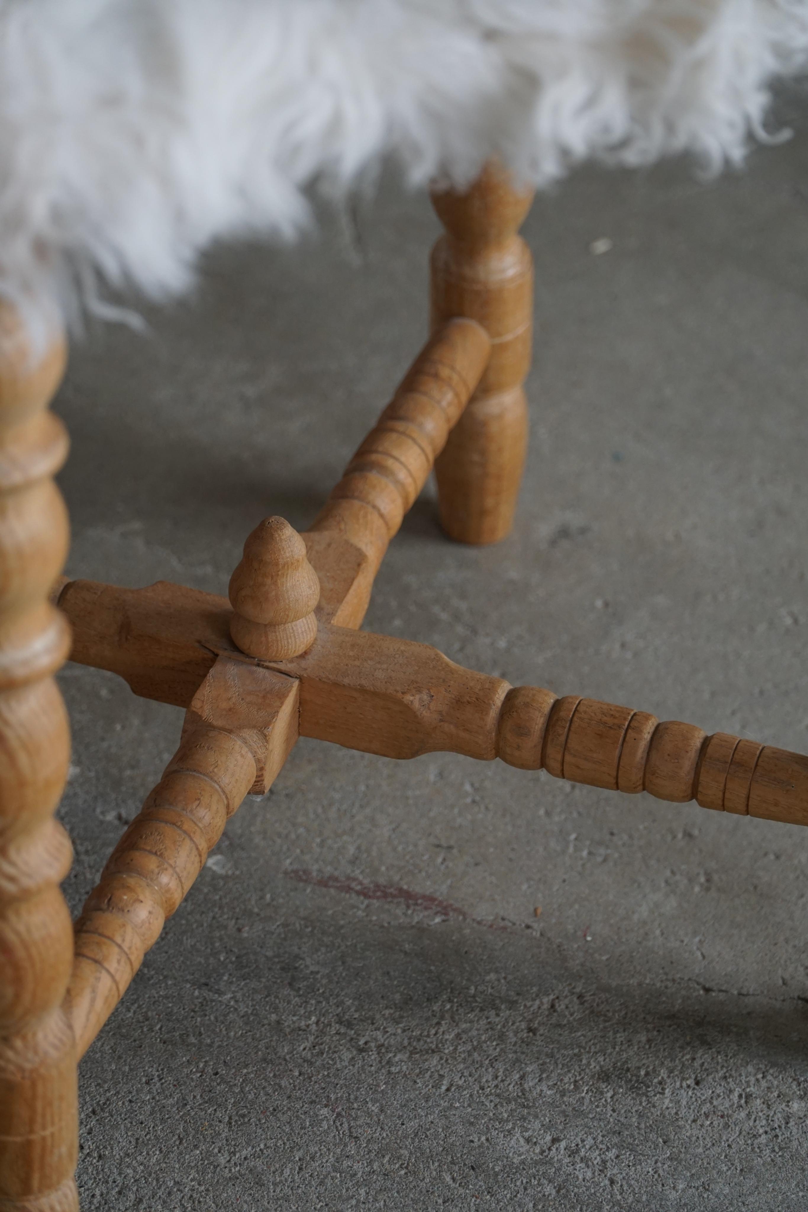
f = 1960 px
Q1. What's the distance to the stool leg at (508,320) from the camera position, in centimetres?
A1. 104.4 cm.

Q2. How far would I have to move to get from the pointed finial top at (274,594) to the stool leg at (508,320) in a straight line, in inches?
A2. 11.0 in.

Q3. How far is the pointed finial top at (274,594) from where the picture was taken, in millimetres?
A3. 835 mm.

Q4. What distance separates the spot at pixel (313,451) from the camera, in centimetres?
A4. 123.0 cm.

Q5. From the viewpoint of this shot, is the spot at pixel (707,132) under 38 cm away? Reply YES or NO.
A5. NO.

